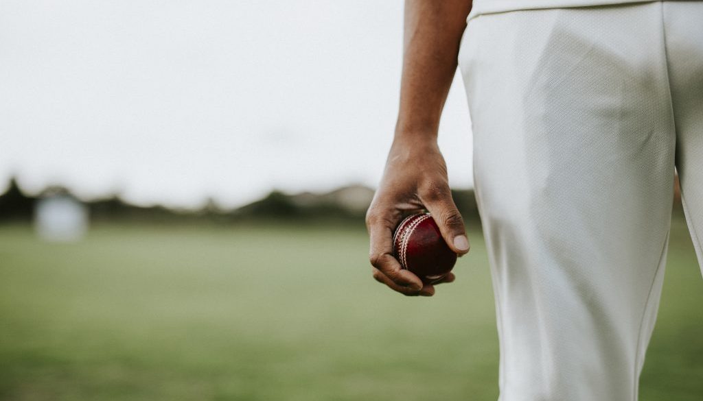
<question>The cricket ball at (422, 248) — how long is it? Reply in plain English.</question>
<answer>around 7.1 cm</answer>
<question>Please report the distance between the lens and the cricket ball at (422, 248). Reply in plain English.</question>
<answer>The cricket ball at (422, 248) sits about 94.7 cm away.</answer>
